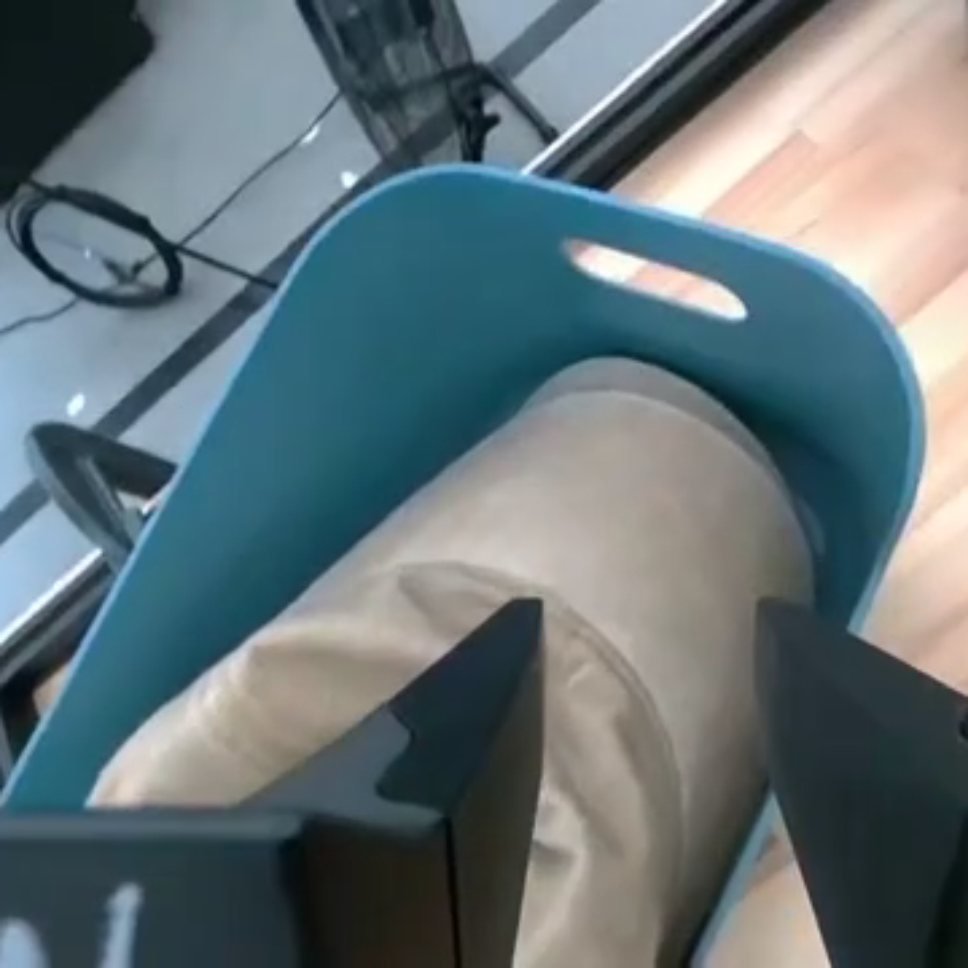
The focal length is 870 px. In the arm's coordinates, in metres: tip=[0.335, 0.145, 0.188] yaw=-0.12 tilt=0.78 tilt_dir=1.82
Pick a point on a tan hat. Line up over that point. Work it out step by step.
Tan hat: pixel (568, 539)
Going straight down, the gripper lands at: (809, 756)
Gap right in the image ≈ -0.051 m
Gap up in the image ≈ 0.051 m
Image right, in the arm's axes = (cos(yaw), sin(yaw)) = (cos(-0.12), sin(-0.12)) = (0.993, -0.120)
Image up, in the arm's axes = (-sin(yaw), cos(yaw)) = (0.120, 0.993)
Move = gap right · image right + gap up · image up = -0.051 · (0.993, -0.120) + 0.051 · (0.120, 0.993) = (-0.045, 0.057) m
New position = tip + move = (0.335, 0.145) + (-0.045, 0.057) = (0.290, 0.202) m
Length of the move = √((-0.045)² + 0.057²) = 0.073 m
Lined up before moving (within 0.02 m)? 0.073 ≥ 0.02, so no
